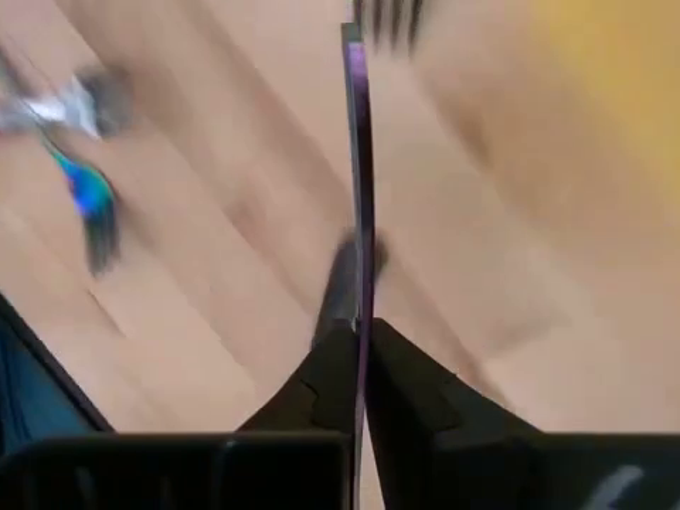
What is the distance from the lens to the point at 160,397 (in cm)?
23.4

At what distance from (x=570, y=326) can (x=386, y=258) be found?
6.9 cm

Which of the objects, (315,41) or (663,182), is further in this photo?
(315,41)

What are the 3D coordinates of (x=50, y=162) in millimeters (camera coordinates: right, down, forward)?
(-142, -46, 217)

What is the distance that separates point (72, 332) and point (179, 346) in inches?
2.76

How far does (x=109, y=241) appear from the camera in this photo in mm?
217

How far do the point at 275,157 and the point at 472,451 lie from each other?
0.15 m

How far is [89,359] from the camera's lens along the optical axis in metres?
0.24

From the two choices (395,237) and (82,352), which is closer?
(395,237)

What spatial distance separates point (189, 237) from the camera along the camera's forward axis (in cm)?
20.3

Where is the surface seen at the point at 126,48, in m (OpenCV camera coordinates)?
(-0.090, -0.087, 0.188)

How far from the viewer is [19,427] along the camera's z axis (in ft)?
0.92

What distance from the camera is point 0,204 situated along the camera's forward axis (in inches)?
9.27

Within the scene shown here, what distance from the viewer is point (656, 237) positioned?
0.486 feet

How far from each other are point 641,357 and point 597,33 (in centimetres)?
10.6

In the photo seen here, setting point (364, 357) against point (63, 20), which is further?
point (63, 20)

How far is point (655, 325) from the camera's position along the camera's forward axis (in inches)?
6.11

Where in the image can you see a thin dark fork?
(360,170)
